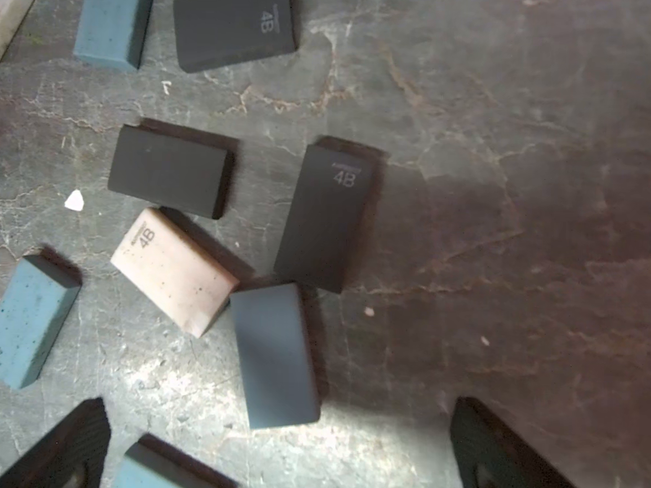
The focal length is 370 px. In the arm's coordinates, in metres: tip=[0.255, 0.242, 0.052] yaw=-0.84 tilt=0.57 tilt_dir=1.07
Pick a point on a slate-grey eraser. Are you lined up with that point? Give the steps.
Slate-grey eraser: at (275, 355)
Where the gripper would land: (301, 378)
Gap right in the picture ≈ -0.010 m
Gap up in the picture ≈ 0.007 m
Picture right, in the arm's axes = (cos(yaw), sin(yaw)) = (cos(-0.84), sin(-0.84)) = (0.667, -0.745)
Picture up, in the arm's axes = (-sin(yaw), cos(yaw)) = (0.745, 0.667)
Move = gap right · picture right + gap up · picture up = -0.010 · (0.667, -0.745) + 0.007 · (0.745, 0.667) = (-0.001, 0.012) m
Target = tip + move = (0.255, 0.242) + (-0.001, 0.012) = (0.254, 0.254) m
Distance to move = √((-0.001)² + 0.012²) = 0.012 m
Lined up (within 0.02 m)? 0.012 < 0.02, so yes
